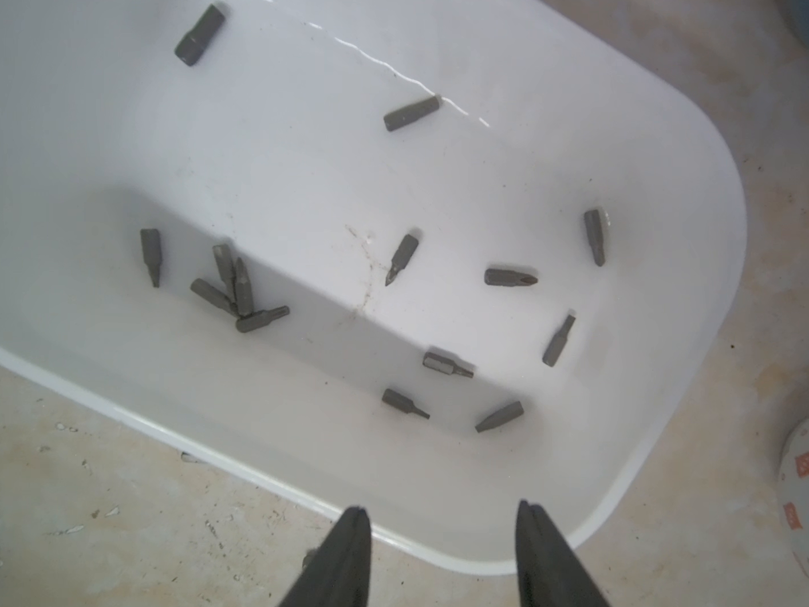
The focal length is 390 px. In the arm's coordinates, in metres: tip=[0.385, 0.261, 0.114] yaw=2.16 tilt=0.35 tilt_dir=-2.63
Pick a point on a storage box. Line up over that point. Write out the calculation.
Storage box: at (50, 137)
Spot straight below the gripper: (442, 373)
Offset right in the image ≈ -0.153 m
Offset up in the image ≈ 0.096 m
Image right, in the arm's axes = (cos(yaw), sin(yaw)) = (cos(2.16), sin(2.16)) = (-0.556, 0.831)
Image up, in the arm's axes = (-sin(yaw), cos(yaw)) = (-0.831, -0.556)
Move = offset right × image right + offset up × image up = -0.153 × (-0.556, 0.831) + 0.096 × (-0.831, -0.556) = (0.005, -0.181) m
New position = tip + move = (0.385, 0.261) + (0.005, -0.181) = (0.390, 0.080) m
Distance to move = √(0.005² + (-0.181)²) = 0.181 m
Lined up already (within 0.02 m)? 0.181 ≥ 0.02, so no
